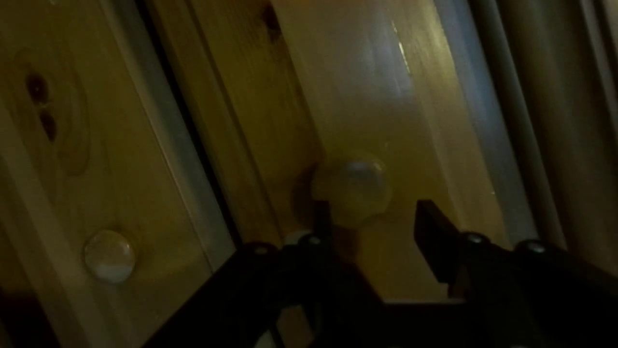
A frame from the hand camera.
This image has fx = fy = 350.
Along the camera's viewing axis, the round wooden knob seen at (354, 186) is 7.0 inches out.
By my estimate, the smaller knob seen at (109, 256) is 11.1 inches from the camera.
For the smaller knob seen at (109, 256), the width is 1.8 inches.
